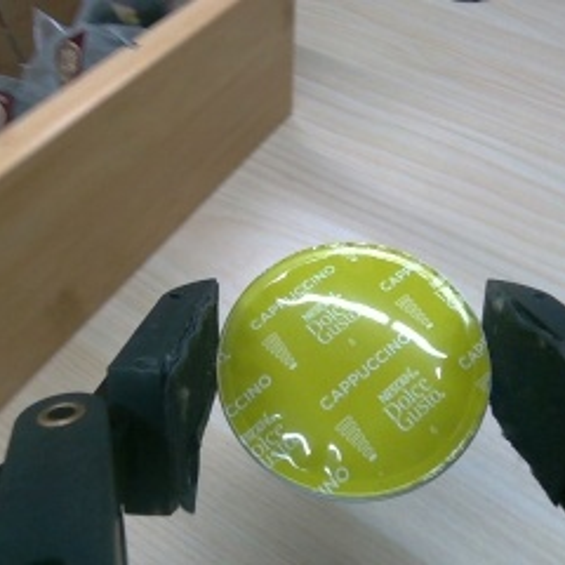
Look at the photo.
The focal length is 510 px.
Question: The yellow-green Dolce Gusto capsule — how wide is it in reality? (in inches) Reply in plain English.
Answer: Somewhere near 1.9 inches.

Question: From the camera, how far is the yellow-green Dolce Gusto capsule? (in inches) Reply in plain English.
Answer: Roughly 3.4 inches from the viewpoint.

